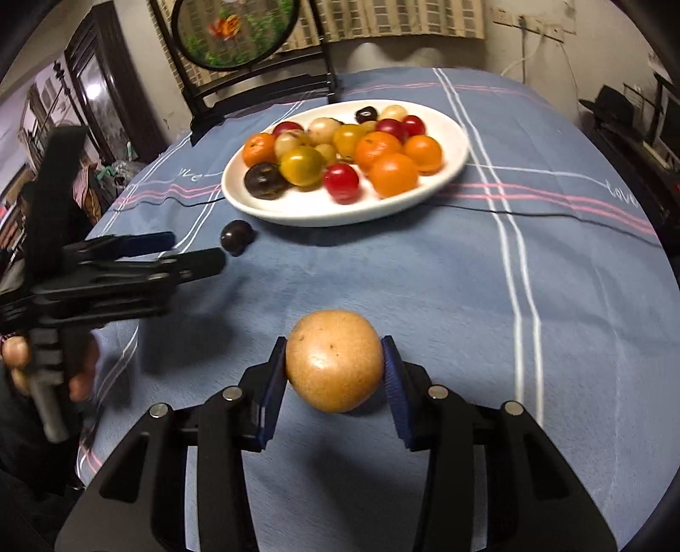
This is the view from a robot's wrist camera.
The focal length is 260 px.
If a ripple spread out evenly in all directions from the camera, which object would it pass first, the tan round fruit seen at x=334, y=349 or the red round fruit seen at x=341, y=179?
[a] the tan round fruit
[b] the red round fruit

[a] the tan round fruit

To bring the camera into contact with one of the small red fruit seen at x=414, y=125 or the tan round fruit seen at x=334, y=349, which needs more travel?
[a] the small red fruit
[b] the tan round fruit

[a] the small red fruit

